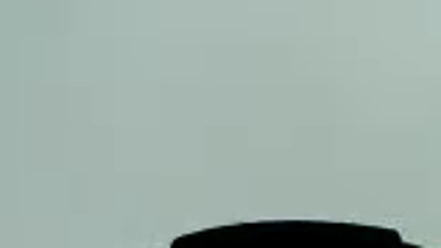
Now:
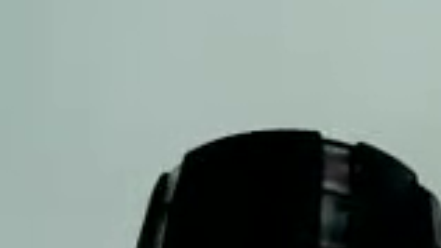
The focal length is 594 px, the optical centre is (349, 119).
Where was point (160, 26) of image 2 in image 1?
[163, 26]
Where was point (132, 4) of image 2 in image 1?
out of view
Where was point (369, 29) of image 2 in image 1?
[414, 43]
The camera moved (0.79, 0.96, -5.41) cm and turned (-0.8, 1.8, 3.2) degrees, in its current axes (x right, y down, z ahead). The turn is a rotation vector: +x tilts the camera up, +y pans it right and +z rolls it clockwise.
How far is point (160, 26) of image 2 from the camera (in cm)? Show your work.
Same point in image 1: (163, 26)
Lens distortion: too large to triangulate
Depth ≈ 30.3 cm
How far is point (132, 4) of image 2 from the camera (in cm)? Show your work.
Same point in image 1: out of view, so can't triangulate
Depth ≈ 31.3 cm
